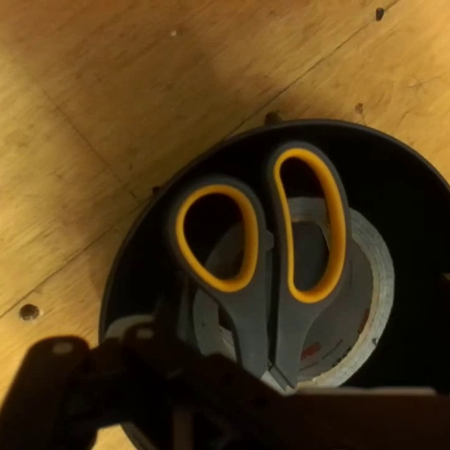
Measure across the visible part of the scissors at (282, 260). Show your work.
Real size ≈ 6.4 cm
Opposite edges: (216, 301), (347, 220)
Apparent size = sqrt((347 - 216)^2 + (301 - 220)^2) = 154 px
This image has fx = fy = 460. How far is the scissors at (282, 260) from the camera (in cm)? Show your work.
Distance from the camera = focal length * real size / apparent size = 460 * 6.4 / 154 = 19.1 cm
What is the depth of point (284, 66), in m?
0.23
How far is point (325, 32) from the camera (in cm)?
23.4
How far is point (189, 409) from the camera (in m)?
0.09
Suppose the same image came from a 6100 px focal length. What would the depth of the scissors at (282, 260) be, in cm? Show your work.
Distance from the camera = focal length * real size / apparent size = 6100 * 6.4 / 154 = 253.5 cm
